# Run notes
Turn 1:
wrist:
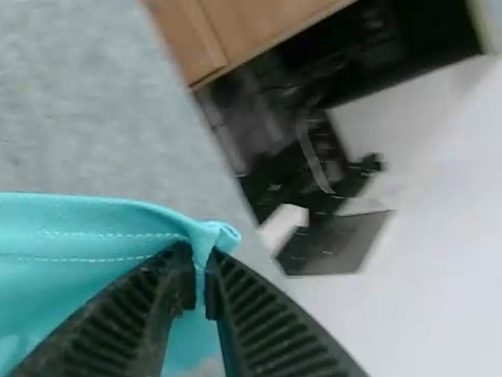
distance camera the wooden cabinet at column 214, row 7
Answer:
1.033 metres
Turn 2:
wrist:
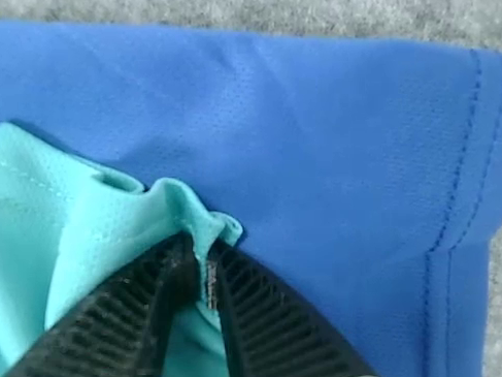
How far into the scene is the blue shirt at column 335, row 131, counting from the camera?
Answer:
0.116 metres
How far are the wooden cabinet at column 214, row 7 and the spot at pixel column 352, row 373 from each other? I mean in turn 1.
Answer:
1.046 metres
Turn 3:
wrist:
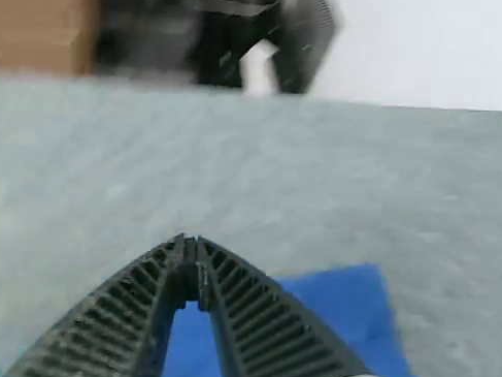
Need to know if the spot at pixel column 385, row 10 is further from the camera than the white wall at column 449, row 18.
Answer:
yep
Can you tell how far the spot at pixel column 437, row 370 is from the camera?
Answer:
0.327 metres
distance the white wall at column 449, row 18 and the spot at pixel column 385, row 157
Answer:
0.352 metres
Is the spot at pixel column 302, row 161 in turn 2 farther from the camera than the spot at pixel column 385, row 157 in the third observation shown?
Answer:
nope
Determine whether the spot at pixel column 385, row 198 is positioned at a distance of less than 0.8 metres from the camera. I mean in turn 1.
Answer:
nope
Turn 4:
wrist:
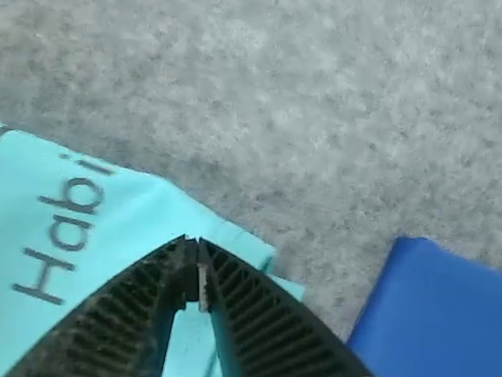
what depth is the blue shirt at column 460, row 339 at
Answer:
0.178 metres
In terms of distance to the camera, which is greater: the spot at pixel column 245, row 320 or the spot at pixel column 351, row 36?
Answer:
the spot at pixel column 351, row 36
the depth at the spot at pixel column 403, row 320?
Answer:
0.177 metres
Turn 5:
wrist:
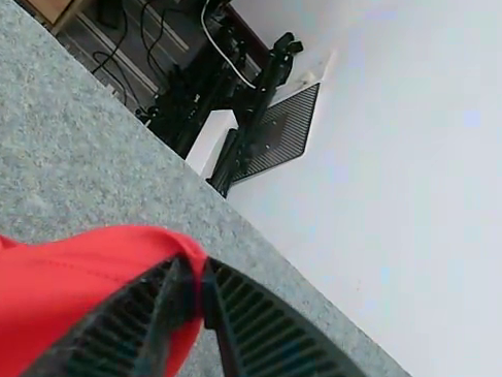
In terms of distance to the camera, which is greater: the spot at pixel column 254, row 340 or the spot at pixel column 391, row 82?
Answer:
the spot at pixel column 391, row 82
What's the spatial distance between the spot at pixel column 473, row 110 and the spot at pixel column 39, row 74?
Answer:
0.586 metres
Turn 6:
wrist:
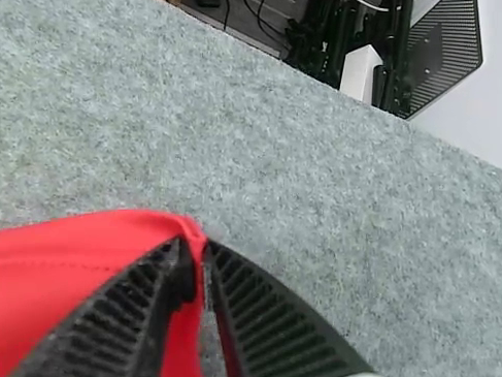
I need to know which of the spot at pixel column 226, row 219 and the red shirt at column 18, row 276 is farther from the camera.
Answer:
the spot at pixel column 226, row 219
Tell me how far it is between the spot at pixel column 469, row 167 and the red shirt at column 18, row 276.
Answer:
0.237 metres
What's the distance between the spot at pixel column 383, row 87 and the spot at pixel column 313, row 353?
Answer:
0.895 metres
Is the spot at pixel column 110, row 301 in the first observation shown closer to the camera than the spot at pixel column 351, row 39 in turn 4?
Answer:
yep
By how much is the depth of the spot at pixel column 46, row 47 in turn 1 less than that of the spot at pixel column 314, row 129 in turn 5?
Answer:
0.597 metres
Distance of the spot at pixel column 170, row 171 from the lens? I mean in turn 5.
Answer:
0.381 metres
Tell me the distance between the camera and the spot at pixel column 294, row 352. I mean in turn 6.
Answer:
0.095 metres
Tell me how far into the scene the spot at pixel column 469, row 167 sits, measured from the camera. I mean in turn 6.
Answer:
0.271 metres
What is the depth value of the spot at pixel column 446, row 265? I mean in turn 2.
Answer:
0.133 metres
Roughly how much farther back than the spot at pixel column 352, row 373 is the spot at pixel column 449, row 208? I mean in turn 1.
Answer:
1.003 metres
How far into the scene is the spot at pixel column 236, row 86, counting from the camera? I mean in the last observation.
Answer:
0.233 metres
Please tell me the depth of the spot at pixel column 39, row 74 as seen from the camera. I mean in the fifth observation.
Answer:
0.324 metres
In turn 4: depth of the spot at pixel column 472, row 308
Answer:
0.176 metres
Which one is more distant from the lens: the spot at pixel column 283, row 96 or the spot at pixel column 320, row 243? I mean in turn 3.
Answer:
the spot at pixel column 283, row 96
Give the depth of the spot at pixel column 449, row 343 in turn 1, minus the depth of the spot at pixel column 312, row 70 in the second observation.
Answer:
0.697 metres
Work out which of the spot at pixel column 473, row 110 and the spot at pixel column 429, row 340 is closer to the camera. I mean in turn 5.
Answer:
the spot at pixel column 429, row 340
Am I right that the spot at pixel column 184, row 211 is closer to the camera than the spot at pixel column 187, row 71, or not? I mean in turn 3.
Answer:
yep
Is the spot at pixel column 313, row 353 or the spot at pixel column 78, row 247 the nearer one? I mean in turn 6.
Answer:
the spot at pixel column 313, row 353
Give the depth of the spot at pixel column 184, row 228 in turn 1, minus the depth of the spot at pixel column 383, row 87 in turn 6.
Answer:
-0.798 metres
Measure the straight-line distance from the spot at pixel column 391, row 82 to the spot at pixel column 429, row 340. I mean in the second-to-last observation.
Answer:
0.483 metres
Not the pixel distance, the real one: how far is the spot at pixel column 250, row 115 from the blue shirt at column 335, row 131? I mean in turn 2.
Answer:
0.021 metres
